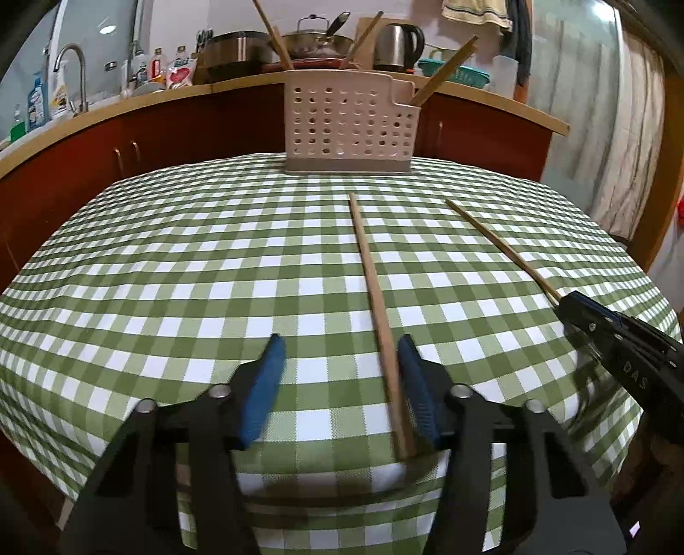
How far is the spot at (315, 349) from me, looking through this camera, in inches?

about 5.1 inches

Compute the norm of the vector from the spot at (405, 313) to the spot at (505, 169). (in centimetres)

about 69.6 centimetres

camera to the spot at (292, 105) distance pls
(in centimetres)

about 27.5 centimetres

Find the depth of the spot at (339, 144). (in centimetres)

about 31.4 centimetres

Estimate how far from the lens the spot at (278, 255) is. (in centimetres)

about 18.9 centimetres

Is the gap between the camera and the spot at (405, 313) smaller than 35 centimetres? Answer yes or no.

yes

